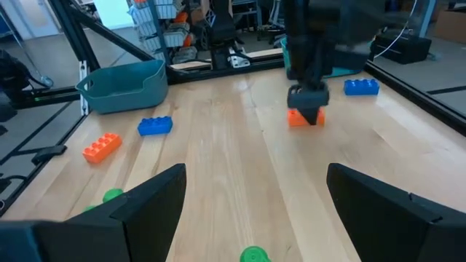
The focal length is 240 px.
From the lens, the orange brick seen at 96,153 is about 412 millimetres away.
Lining my fingers up with the orange brick seen at 96,153 takes a sideways move of 254 millimetres to the left.
